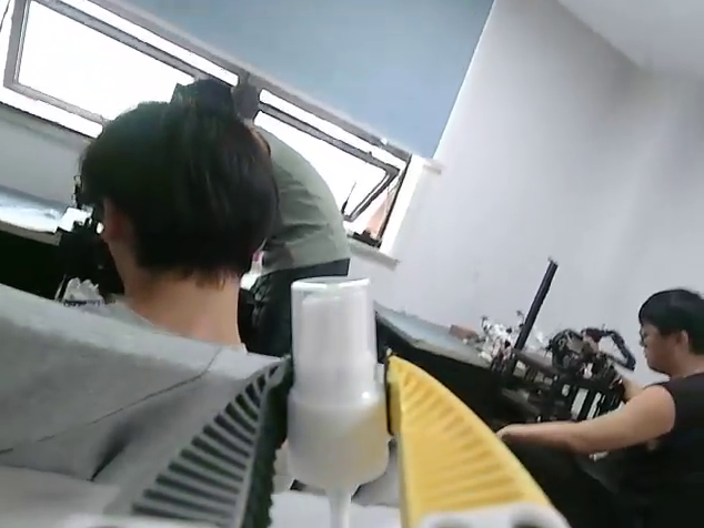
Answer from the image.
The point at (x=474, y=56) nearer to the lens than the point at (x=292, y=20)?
no
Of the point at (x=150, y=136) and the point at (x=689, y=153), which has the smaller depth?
the point at (x=150, y=136)
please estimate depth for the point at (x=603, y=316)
2.92 meters
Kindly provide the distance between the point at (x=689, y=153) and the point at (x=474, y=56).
1.38 meters
